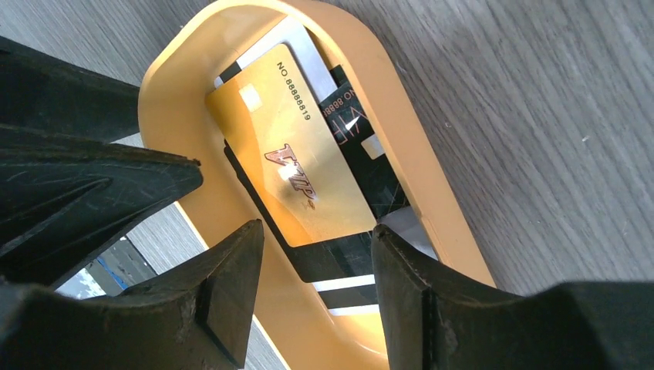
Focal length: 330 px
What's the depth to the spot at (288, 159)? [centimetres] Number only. 15
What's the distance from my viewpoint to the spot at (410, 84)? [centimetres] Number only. 12
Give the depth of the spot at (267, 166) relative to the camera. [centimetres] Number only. 16
